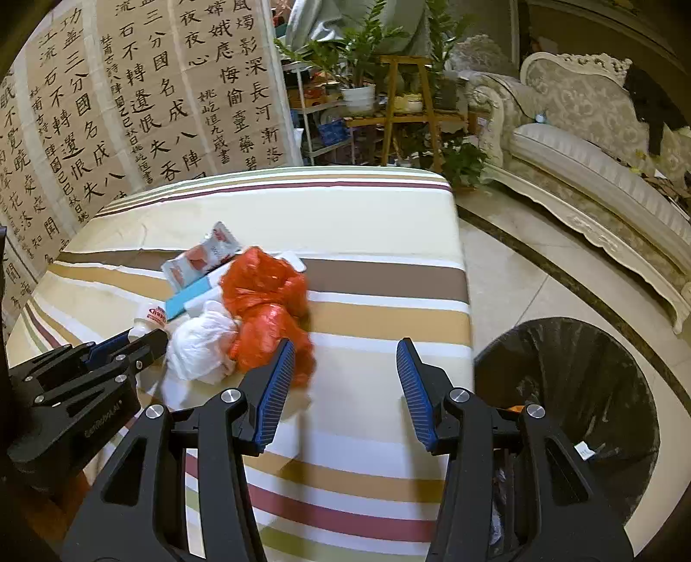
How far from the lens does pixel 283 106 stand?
33.93 inches

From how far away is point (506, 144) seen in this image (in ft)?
3.666

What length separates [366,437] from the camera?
11.4 centimetres

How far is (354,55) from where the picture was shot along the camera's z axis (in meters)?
0.833

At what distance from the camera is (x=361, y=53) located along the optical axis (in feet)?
2.703

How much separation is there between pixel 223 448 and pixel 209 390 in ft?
0.334

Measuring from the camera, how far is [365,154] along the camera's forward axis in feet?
4.675

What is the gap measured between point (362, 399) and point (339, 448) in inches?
1.13

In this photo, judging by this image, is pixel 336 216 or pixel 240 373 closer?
pixel 240 373

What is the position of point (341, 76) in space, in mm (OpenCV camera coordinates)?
(-24, -916, 951)

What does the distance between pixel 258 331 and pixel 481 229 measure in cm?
127.7

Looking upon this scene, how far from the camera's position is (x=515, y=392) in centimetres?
21.4

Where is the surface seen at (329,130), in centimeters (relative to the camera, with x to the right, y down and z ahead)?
(-9.4, -78.4, 125.5)

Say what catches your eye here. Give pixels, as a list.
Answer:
- bin (574, 389)

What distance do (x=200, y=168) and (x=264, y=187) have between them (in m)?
0.733

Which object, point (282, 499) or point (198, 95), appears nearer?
point (282, 499)

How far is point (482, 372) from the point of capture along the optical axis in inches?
8.13

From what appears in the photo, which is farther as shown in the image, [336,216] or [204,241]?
[336,216]
